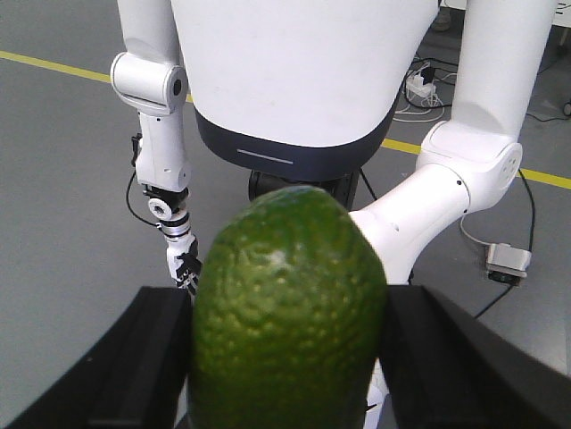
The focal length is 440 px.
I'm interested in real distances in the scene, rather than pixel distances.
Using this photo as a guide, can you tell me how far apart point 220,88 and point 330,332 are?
0.43 meters

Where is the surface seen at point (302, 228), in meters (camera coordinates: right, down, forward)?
(0.004, 0.007, 0.107)

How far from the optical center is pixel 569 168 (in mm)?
1696

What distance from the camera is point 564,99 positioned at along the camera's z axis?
79.21 inches

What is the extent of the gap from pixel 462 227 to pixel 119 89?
4.009 ft

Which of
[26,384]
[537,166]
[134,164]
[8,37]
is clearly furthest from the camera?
[8,37]

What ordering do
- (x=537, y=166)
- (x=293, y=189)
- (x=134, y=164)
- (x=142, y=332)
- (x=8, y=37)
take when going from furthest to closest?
(x=8, y=37), (x=537, y=166), (x=134, y=164), (x=293, y=189), (x=142, y=332)

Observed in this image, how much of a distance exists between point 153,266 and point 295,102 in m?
1.09

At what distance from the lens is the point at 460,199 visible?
48.8 cm

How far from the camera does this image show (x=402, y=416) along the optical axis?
94 millimetres

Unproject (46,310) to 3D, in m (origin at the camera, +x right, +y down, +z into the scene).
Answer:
(-0.708, 0.332, 1.318)

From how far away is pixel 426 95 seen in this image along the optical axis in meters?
2.03

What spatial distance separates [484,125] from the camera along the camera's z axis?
500mm

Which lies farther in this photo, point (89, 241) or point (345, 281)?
point (89, 241)

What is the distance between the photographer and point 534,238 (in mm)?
1471

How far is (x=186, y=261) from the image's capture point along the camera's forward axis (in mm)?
945

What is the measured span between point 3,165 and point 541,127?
2221 millimetres

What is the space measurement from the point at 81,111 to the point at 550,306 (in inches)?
78.34

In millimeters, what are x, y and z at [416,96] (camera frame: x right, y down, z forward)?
(604, -475, 2043)

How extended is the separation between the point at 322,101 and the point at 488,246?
1.18 meters

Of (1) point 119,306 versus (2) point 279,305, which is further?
(1) point 119,306

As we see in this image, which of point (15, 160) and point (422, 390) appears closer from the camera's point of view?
point (422, 390)

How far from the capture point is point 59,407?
2.96 inches
